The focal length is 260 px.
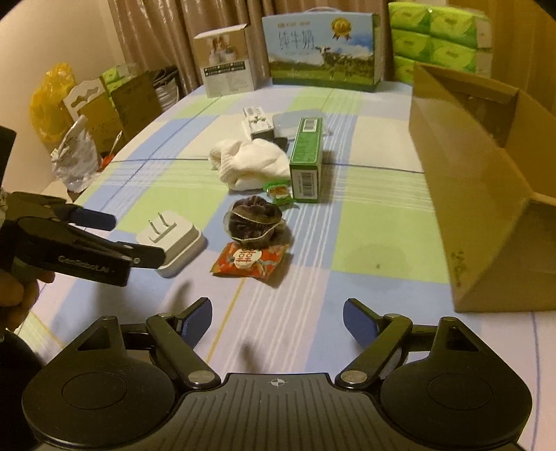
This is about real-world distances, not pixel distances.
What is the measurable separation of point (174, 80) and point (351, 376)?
1.80 meters

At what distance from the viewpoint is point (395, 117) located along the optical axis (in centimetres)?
42.0

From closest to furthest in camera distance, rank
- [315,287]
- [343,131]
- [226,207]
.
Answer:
[315,287]
[226,207]
[343,131]

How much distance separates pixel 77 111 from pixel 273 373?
145.4 centimetres

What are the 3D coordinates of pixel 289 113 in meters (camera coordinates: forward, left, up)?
(0.468, -0.024, 0.249)

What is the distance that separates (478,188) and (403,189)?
0.479ft

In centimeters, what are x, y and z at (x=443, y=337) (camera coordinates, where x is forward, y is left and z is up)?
(6.9, -5.5, -3.2)

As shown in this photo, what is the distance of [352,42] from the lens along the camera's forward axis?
43.5cm

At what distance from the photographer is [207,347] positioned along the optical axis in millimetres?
196

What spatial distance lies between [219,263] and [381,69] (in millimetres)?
620

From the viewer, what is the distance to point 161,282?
246 millimetres

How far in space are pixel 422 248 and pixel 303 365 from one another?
16.1 centimetres

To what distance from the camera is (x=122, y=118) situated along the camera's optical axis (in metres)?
0.98

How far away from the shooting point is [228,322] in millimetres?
210

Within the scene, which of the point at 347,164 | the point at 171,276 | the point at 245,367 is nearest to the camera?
the point at 245,367

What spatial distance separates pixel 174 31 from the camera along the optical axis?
113.4 cm

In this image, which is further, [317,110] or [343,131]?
[317,110]

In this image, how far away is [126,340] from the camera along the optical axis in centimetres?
7.8

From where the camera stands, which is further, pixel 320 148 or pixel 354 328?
pixel 320 148

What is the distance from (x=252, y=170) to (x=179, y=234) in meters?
0.12

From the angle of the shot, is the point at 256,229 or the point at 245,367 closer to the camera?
the point at 245,367

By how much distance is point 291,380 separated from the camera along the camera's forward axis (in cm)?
5.7

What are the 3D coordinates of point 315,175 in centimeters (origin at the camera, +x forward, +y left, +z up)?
(26.5, -3.9, 6.8)
